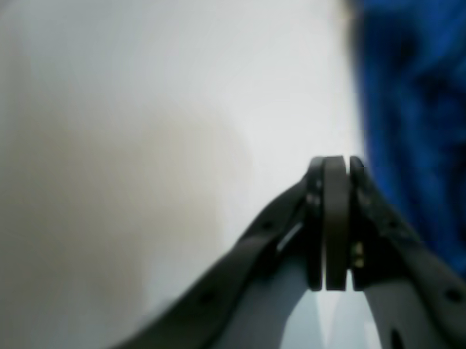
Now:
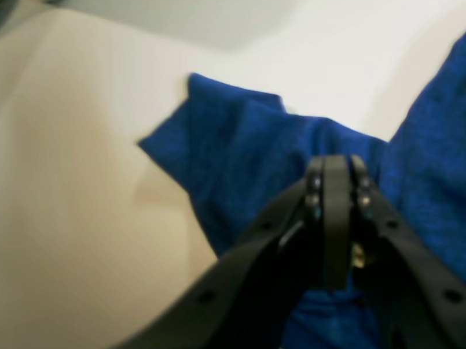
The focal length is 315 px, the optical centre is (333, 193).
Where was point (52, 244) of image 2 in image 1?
[105, 90]
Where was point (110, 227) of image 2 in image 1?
[176, 89]
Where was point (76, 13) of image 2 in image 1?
out of view
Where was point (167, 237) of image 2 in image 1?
[237, 110]
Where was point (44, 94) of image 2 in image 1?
out of view
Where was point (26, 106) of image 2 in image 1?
out of view
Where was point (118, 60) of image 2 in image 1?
out of view
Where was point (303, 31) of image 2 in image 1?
out of view
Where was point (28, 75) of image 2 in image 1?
out of view
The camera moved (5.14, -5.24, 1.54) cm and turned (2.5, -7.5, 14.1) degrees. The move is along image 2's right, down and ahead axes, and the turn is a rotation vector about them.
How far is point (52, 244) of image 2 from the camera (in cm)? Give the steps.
In image 1: (105, 90)
Lens distortion: small
Without the rotation = (105, 90) rotated by (-2.5, 7.5, -14.1) degrees = (150, 161)
Shift in x = 150 - 52 = 98 px
Pixels from centre = 150 - 333 = -183 px
Depth = (focal length * move right - pixels from centre * move ahead) / shift = (315 * 5.14 - (-183) * 1.54) / 98 = (1619.1 - (-281.82)) / 98 = 1900.92 / 98 = 19.4 cm
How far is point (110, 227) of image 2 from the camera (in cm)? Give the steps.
In image 1: (176, 89)
Lens distortion: small
Without the rotation = (176, 89) rotated by (-2.5, 7.5, -14.1) degrees = (208, 143)
Shift in x = 208 - 110 = 98 px
Pixels from centre = 208 - 333 = -125 px
Depth = (focal length * move right - pixels from centre * move ahead) / shift = (315 * 5.14 - (-125) * 1.54) / 98 = (1619.1 - (-192.5)) / 98 = 1811.6 / 98 = 18.5 cm
